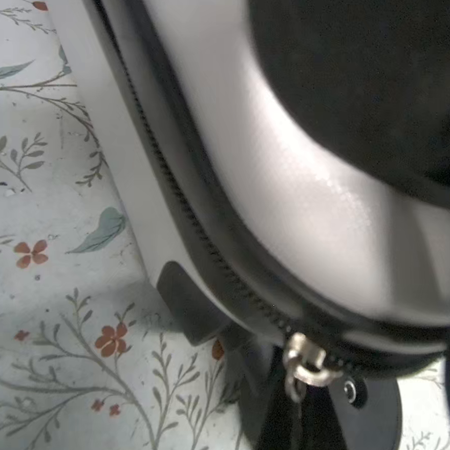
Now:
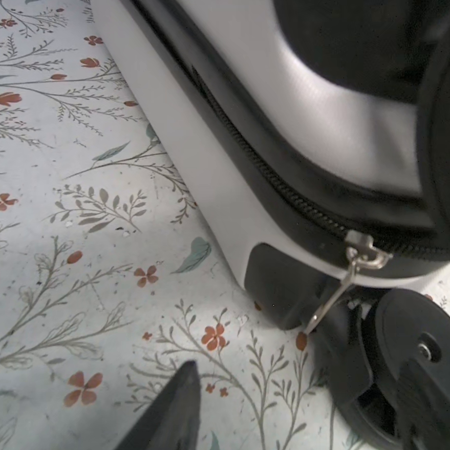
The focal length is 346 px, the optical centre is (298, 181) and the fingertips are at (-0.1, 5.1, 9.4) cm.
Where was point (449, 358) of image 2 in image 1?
[373, 404]
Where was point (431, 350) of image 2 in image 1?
[357, 391]
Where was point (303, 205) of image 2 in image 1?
[237, 285]
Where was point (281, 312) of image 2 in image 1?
[196, 335]
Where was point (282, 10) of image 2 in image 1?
[260, 4]
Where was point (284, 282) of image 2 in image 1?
[202, 311]
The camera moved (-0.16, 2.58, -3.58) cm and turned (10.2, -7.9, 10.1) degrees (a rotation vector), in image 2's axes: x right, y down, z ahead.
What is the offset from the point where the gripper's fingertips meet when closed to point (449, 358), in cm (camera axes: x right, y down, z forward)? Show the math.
Same point in image 1: (373, 404)
Lens distortion: small
With the camera's turn undone = (373, 404) rotated by (-10.2, 7.9, -10.1) degrees = (493, 494)
Shift in y = 494 - 358 = 136 px
Pixels from centre = 494 - 181 = 313 px
Depth = (focal length * move down - pixels from centre * move ahead) / shift = (346 * 2.58 - 313 * (-3.58)) / 136 = (892.68 - (-1120.54)) / 136 = 2013.22 / 136 = 14.8 cm
Right of the camera ~ 6.5 cm
Down from the camera ~ 7.1 cm
Offset = (right, down, depth) - fingertips = (6.5, 7.1, 14.8) - (-0.1, 5.1, 9.4) = (6.6, 2.0, 5.4) cm
Would the fingertips close on that exact spot? no
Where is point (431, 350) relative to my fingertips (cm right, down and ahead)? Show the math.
Same point in image 1: (357, 391)
Lens distortion: small
With the camera's turn undone = (357, 391) rotated by (-10.2, 7.9, -10.1) degrees = (469, 477)
Shift in y = 477 - 350 = 127 px
Pixels from centre = 477 - 181 = 296 px
Depth = (focal length * move down - pixels from centre * move ahead) / shift = (346 * 2.58 - 296 * (-3.58)) / 127 = (892.68 - (-1059.68)) / 127 = 1952.36 / 127 = 15.4 cm
Right of the camera ~ 5.9 cm
Down from the camera ~ 7.1 cm
Offset = (right, down, depth) - fingertips = (5.9, 7.1, 15.4) - (-0.1, 5.1, 9.4) = (6.0, 2.0, 6.0) cm
Would the fingertips close on that exact spot? no
